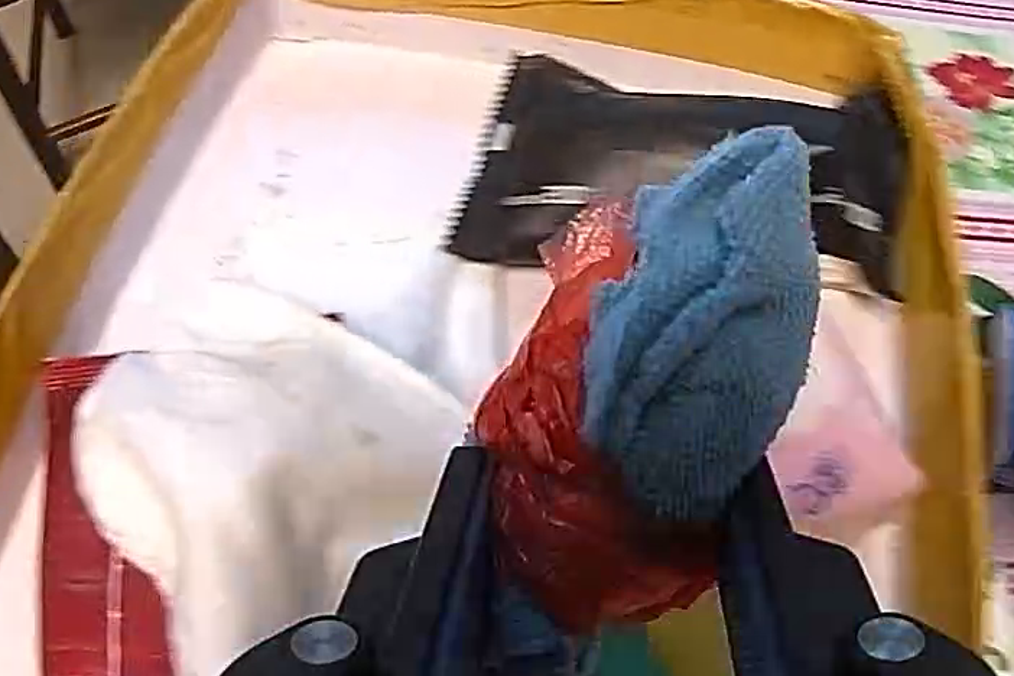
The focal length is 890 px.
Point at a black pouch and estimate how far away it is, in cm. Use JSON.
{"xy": [571, 139], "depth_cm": 24.5}
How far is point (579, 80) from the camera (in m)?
0.26
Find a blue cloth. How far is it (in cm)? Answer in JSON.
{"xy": [699, 341], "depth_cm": 9.8}
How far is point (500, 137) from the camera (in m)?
0.26
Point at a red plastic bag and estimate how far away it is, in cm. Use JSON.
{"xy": [578, 549], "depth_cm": 10.8}
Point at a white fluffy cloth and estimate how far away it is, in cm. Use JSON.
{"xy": [241, 471], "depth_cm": 15.4}
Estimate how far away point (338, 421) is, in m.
0.17
